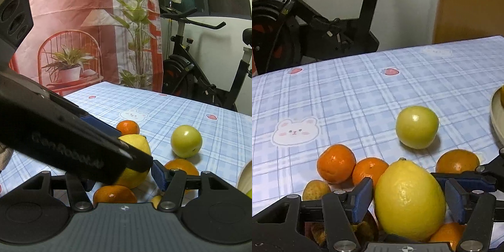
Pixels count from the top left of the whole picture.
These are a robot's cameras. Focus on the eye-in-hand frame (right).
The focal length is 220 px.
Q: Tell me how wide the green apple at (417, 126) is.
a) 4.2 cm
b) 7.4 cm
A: a
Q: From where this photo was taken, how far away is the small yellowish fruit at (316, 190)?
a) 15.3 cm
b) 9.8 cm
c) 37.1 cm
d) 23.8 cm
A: a
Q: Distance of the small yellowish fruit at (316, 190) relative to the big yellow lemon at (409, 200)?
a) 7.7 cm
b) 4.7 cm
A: a
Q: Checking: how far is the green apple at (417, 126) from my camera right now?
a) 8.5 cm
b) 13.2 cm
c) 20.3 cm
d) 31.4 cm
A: c
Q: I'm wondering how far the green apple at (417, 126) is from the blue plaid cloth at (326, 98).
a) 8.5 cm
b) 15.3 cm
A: b
